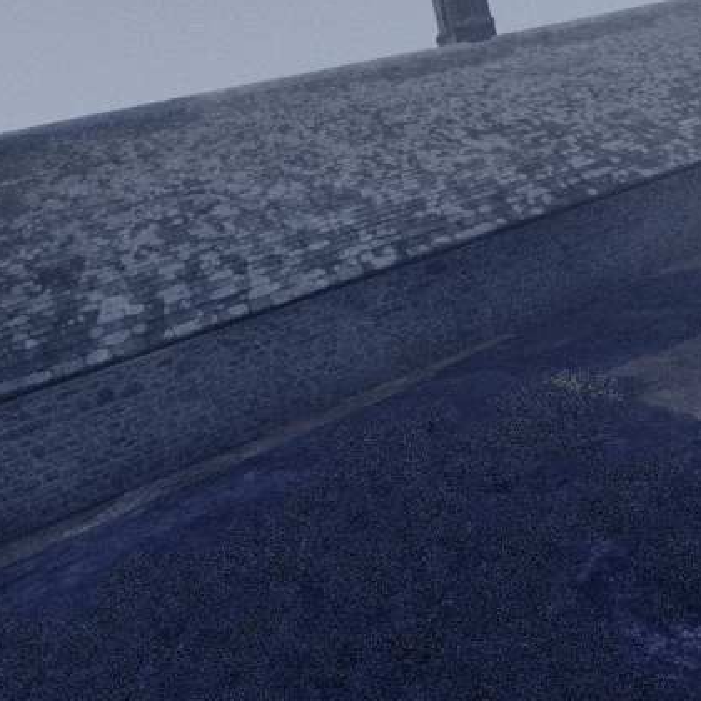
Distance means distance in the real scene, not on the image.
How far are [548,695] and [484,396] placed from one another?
7383 millimetres

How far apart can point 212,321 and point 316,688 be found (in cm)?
814

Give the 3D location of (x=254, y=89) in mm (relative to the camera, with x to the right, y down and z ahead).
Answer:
(-3146, -8661, 17554)

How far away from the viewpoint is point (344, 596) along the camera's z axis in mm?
6161

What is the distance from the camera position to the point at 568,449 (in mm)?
8212

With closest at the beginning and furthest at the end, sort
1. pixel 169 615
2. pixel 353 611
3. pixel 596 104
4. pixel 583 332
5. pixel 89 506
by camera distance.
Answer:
pixel 353 611
pixel 169 615
pixel 89 506
pixel 583 332
pixel 596 104

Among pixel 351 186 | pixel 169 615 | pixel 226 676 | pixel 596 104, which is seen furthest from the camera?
pixel 596 104

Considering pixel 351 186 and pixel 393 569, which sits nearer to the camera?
pixel 393 569

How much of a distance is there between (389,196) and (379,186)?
49cm

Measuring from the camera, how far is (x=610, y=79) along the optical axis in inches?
750

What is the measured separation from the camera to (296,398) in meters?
13.0

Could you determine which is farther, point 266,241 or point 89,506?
point 266,241

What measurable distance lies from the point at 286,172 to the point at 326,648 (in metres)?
12.6

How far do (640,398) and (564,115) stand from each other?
12.1 meters

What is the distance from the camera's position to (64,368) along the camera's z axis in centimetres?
1114

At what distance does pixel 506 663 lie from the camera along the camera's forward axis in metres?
4.80

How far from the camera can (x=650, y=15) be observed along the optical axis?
22265mm

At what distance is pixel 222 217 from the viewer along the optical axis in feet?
45.5

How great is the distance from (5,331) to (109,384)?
99.1 inches

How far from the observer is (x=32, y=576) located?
375 inches

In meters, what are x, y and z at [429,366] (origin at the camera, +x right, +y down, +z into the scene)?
(2.11, 0.39, 14.05)

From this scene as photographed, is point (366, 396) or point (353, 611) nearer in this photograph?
point (353, 611)

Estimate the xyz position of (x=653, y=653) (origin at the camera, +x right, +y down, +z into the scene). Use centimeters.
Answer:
(276, 274, 483)
